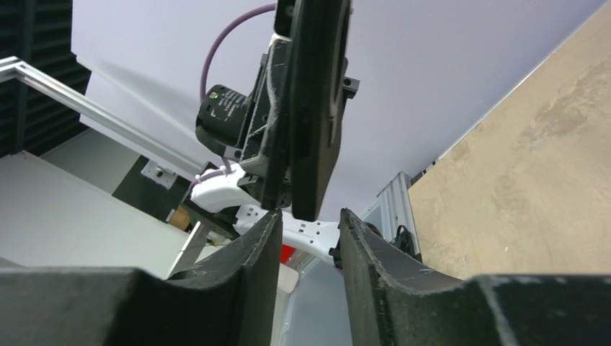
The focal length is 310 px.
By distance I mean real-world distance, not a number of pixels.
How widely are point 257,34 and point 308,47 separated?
65.0 centimetres

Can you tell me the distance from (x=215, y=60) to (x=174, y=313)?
0.783 metres

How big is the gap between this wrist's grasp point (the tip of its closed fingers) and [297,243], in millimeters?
403

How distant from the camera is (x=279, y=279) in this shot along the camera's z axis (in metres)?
0.999

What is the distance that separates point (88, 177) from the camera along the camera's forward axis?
2.986 meters

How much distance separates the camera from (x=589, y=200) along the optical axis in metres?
0.355

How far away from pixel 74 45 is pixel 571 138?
109.7 centimetres

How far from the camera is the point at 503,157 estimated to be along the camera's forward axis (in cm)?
51.1

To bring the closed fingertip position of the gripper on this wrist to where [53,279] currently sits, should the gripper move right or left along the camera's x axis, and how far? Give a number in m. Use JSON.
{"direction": "left", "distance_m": 0.027}

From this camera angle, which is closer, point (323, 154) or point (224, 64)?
point (323, 154)

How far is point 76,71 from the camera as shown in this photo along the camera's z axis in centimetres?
279.4

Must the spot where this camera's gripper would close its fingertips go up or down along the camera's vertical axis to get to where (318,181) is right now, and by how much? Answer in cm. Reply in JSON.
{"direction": "up", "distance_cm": 2.4}

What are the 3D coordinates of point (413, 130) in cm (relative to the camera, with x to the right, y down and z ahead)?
(23.6, -10.7, 71.8)

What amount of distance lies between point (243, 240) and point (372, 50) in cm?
61.4

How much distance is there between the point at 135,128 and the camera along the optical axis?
32.22 inches

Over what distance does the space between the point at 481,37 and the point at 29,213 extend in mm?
3168

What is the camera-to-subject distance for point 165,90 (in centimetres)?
82.8

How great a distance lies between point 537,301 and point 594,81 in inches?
22.20

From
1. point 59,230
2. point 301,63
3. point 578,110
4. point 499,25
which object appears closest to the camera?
point 301,63

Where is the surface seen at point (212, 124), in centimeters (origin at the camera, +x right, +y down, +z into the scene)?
(-9.5, -5.1, 30.0)

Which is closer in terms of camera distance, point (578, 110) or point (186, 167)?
point (578, 110)

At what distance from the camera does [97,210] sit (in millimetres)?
2691

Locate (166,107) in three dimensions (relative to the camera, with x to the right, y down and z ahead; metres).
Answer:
(-0.399, -0.192, 0.859)

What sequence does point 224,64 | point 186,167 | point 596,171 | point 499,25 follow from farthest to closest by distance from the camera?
point 186,167, point 224,64, point 499,25, point 596,171

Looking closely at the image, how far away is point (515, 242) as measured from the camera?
16.22 inches

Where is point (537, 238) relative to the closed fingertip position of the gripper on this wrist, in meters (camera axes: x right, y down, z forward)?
(0.285, 0.051, 0.238)

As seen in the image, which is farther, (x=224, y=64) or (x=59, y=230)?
(x=59, y=230)
